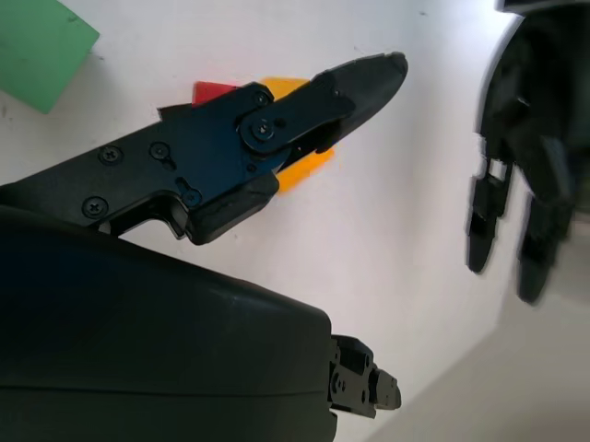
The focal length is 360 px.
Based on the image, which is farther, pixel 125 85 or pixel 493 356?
pixel 493 356

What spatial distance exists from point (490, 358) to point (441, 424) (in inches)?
8.88

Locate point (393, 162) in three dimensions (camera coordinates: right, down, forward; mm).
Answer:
(105, -69, 422)

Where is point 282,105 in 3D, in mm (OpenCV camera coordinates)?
(-5, -30, 92)

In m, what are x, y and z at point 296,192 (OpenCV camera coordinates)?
(-0.006, -0.029, 0.359)

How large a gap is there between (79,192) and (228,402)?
0.159 feet

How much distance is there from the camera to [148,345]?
57 millimetres

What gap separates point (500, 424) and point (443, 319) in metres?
0.296

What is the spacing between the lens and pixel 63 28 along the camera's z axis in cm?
16.5

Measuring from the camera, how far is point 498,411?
0.782m

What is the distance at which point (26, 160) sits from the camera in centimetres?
21.5

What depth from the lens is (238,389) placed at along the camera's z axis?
68 mm

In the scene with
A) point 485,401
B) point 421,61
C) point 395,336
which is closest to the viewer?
point 421,61

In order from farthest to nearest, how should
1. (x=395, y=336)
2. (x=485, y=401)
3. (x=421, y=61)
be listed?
(x=485, y=401)
(x=395, y=336)
(x=421, y=61)

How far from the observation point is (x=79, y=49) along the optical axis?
0.172 meters

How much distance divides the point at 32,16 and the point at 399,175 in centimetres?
36.9

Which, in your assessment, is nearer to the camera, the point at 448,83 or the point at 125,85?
the point at 125,85

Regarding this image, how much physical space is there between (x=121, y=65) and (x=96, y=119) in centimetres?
3.8

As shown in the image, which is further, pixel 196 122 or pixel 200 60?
pixel 200 60

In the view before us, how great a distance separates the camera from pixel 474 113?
0.484 meters

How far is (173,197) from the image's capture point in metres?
0.078

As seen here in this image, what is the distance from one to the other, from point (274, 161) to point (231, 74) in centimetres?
20.4

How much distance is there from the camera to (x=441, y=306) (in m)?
0.656
